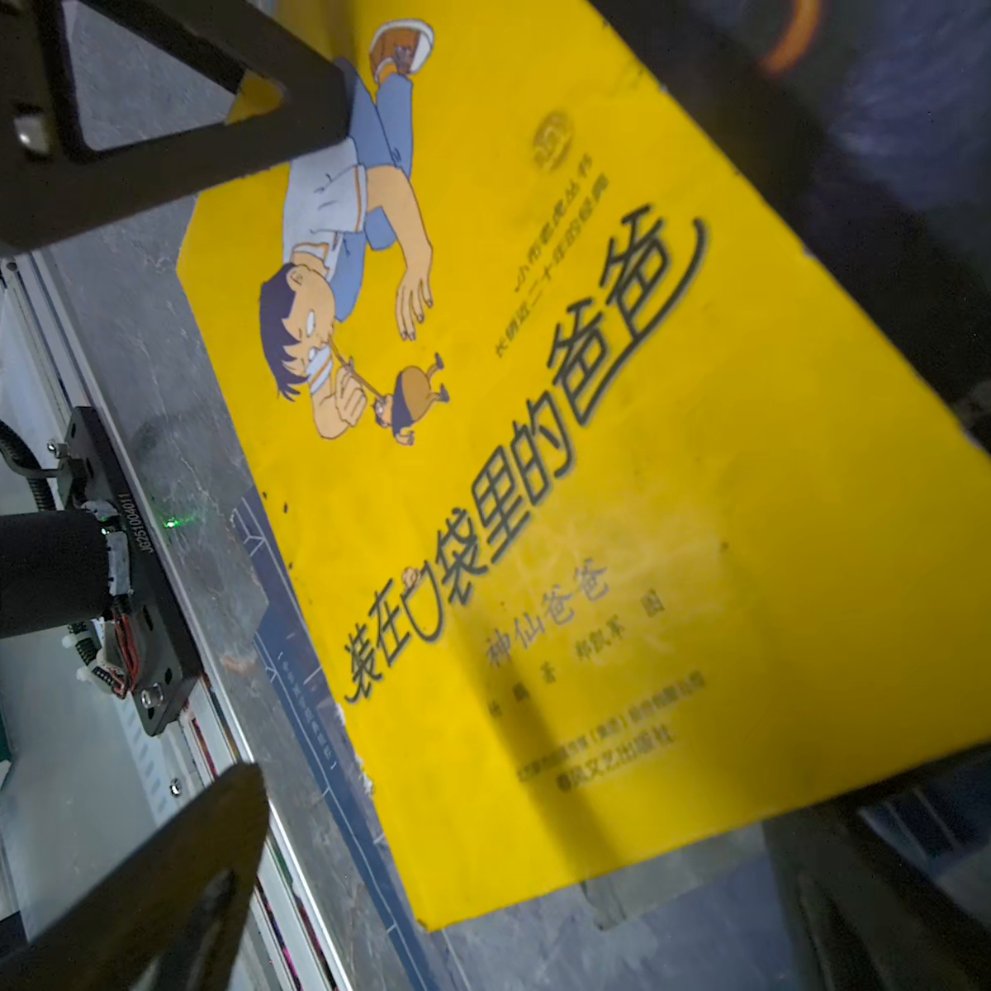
which direction should the robot hand go, and how much, to face the yellow book seen at (678, 576) straight on
In centimeters, please. Answer in JSON. Positive means right and down.
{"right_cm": 2.7, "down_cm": -3.5}
Give me the depth of the yellow book seen at (678, 576). In centimeters, please. Answer in JSON.
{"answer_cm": 9.0}
